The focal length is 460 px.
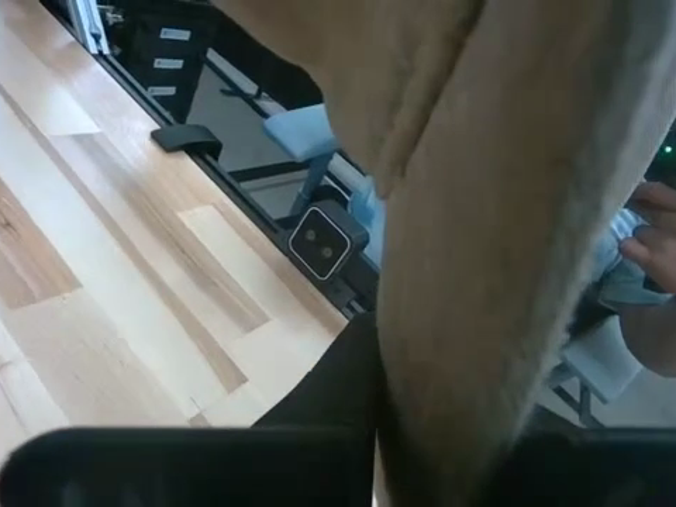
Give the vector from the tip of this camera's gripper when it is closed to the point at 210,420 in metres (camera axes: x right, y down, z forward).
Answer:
(-0.080, 0.069, 0.133)

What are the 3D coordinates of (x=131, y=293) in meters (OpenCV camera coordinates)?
(-0.124, 0.024, 0.277)

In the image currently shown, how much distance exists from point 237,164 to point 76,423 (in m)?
1.840

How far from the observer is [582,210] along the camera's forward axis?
0.175ft

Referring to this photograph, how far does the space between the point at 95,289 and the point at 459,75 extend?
264 millimetres

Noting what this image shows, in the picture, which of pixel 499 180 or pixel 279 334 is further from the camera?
pixel 279 334

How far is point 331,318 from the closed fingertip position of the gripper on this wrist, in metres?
0.229

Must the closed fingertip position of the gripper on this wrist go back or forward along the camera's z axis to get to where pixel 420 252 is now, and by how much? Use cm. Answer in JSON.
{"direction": "back", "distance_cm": 3.9}

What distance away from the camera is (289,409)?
6.2 centimetres

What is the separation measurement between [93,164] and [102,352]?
165 mm

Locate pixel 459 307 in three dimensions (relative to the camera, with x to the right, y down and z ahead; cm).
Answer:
(1.7, 0.8, 6.4)

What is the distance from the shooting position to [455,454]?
6.2cm

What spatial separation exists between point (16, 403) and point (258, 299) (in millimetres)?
148

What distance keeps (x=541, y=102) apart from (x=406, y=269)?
3.2 cm

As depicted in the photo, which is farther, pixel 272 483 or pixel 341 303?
pixel 341 303

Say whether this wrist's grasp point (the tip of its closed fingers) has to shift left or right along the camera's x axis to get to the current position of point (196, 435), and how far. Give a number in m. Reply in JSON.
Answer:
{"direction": "left", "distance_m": 0.023}

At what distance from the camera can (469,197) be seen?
0.199 ft

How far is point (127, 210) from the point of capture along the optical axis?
323 millimetres

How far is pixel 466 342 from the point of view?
0.208 ft

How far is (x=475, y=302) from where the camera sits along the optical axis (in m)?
0.062

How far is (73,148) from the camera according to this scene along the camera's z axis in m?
0.343

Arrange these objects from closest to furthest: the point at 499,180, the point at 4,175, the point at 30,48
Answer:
the point at 499,180 → the point at 4,175 → the point at 30,48

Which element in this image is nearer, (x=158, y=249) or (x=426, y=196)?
(x=426, y=196)

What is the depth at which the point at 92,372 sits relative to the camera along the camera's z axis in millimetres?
232

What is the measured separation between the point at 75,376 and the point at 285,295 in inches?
5.68

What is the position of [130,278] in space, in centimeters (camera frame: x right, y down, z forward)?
(-12.8, 1.5, 28.4)

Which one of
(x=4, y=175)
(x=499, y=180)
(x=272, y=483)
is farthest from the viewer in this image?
(x=4, y=175)
